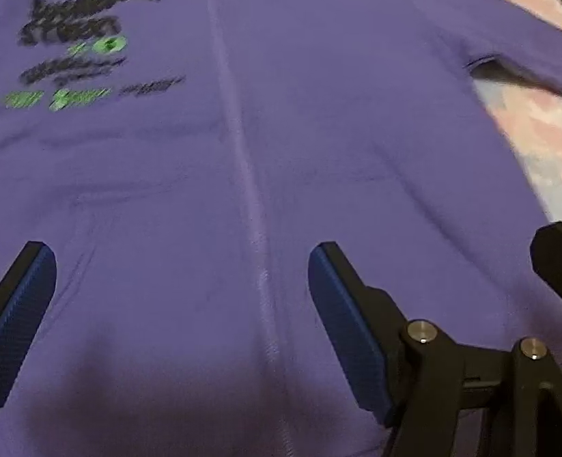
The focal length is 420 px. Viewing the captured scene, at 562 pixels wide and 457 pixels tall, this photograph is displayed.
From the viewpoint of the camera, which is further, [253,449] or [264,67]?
[264,67]

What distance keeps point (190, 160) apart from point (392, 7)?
315 millimetres

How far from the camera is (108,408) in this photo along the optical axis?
21.5cm

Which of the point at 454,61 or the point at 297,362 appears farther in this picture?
the point at 454,61

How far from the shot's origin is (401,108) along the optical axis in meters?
0.362

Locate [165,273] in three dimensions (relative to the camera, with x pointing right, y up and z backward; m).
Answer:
(-0.070, -0.029, -0.255)

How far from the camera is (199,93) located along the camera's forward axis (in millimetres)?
315

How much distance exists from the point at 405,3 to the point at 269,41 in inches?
8.17

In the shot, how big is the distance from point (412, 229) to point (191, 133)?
7.16 inches

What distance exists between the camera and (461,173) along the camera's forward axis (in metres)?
0.345

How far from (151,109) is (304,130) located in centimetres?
12.1

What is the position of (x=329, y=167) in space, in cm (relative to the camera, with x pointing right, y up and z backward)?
(3.7, 4.5, -31.8)

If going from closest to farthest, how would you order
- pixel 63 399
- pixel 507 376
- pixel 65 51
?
pixel 507 376, pixel 63 399, pixel 65 51

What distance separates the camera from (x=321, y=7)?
39.5cm

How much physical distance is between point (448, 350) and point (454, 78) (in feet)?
1.251

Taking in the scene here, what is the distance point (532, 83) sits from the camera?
45.4cm

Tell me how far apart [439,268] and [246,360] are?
0.157m

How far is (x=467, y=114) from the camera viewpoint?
377mm

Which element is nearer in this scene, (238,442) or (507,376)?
(507,376)

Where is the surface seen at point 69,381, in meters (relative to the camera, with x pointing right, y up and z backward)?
(-0.115, -0.096, -0.214)

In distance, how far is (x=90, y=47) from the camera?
1.009 ft

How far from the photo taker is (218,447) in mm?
223

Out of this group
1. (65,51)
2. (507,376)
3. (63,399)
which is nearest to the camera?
(507,376)
